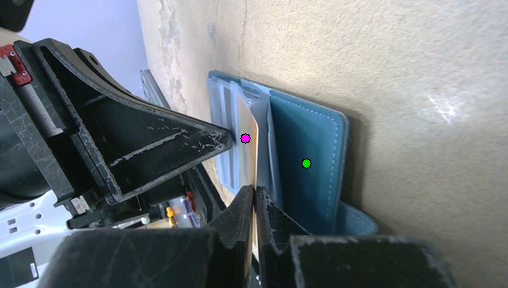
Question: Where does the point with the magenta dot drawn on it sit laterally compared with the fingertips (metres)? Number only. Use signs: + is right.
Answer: -0.006

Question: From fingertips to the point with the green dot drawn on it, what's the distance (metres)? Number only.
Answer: 0.037

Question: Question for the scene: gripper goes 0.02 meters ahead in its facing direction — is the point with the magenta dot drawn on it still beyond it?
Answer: yes

